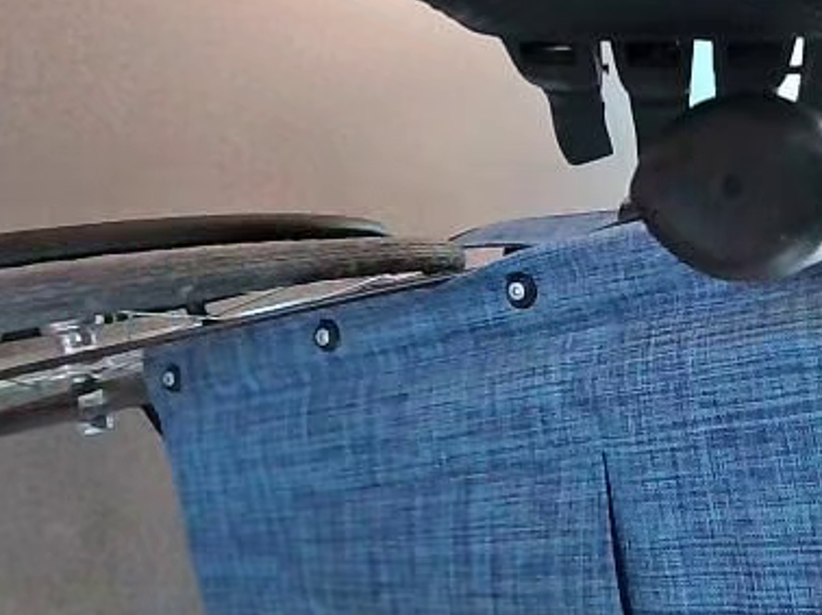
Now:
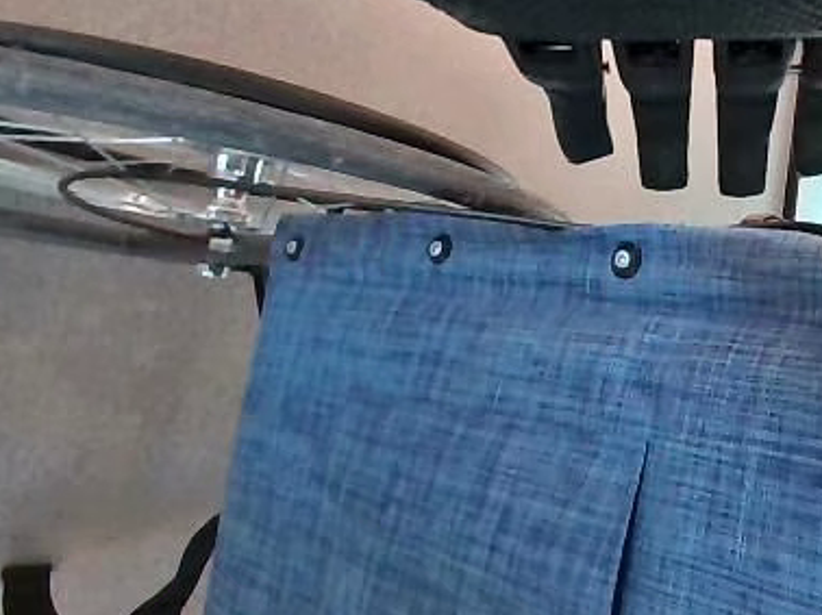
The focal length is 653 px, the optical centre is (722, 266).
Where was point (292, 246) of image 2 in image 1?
[169, 378]
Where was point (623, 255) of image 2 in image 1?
[515, 286]
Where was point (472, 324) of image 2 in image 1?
[392, 399]
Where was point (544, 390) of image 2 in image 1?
[487, 438]
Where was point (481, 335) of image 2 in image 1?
[405, 407]
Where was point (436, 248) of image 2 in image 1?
[323, 336]
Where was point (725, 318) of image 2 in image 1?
[634, 316]
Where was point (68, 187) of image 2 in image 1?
out of view
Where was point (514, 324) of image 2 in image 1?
[434, 386]
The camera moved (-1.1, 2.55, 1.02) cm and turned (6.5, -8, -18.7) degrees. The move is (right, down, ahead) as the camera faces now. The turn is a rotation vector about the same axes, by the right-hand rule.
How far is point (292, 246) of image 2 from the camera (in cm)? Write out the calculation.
Same point in image 1: (169, 378)
Lens distortion: small
With the camera's turn undone = (169, 378) rotated by (-6.5, 8, 18.7) degrees = (287, 285)
Disparity in y = 285 - 246 = 39 px
Pixels from centre = 285 - 266 = 19 px
Depth = (focal length * move down - pixels from centre * move ahead) / disparity = (653 * 2.55 - 19 * 1.02) / 39 = (1665.15 - 19.38) / 39 = 1645.77 / 39 = 42.2 cm
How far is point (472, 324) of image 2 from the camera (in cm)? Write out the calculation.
Same point in image 1: (392, 399)
Lens distortion: small
With the camera's turn undone = (392, 399) rotated by (-6.5, 8, 18.7) degrees = (458, 371)
Disparity in y = 371 - 324 = 47 px
Pixels from centre = 371 - 266 = 105 px
Depth = (focal length * move down - pixels from centre * move ahead) / disparity = (653 * 2.55 - 105 * 1.02) / 47 = (1665.15 - 107.1) / 47 = 1558.05 / 47 = 33.1 cm
